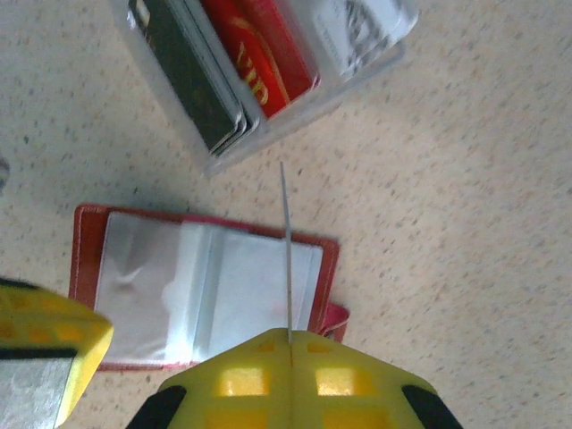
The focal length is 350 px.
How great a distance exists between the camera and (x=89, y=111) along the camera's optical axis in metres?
0.212

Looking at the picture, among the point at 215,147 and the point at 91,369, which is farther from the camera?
the point at 215,147

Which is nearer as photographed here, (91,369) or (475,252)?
(91,369)

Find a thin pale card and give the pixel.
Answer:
[289, 268]

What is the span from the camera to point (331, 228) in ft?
0.736

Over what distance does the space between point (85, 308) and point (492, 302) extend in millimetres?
242

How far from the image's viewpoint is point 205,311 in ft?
0.734

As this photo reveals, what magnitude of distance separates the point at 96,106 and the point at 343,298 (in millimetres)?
197

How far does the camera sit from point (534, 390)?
9.60 inches

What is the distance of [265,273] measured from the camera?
0.724 feet

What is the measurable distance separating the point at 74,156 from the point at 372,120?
0.610ft

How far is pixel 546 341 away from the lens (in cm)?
23.8

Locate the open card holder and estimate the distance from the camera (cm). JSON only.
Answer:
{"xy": [205, 286], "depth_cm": 22.1}

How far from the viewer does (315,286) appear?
8.77 inches

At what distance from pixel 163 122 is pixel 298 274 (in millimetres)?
126

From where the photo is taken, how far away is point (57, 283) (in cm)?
23.1

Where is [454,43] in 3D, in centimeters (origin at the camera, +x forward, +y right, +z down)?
(20.5, 9.9, -10.3)

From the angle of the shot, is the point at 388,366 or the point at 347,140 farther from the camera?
the point at 347,140

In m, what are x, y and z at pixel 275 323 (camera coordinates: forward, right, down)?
(0.226, -0.007, 0.068)
